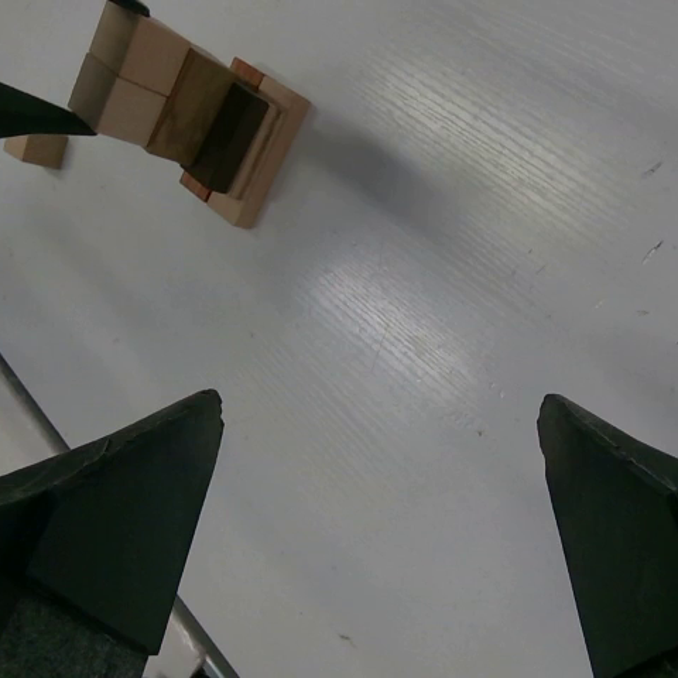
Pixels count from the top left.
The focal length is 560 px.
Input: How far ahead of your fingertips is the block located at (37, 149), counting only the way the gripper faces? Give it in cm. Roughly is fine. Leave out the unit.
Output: 31
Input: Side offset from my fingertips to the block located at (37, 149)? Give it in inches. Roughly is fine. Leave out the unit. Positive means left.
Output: 11
